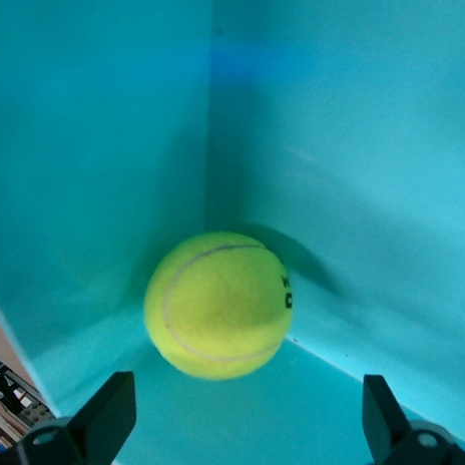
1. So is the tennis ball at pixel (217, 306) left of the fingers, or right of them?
left
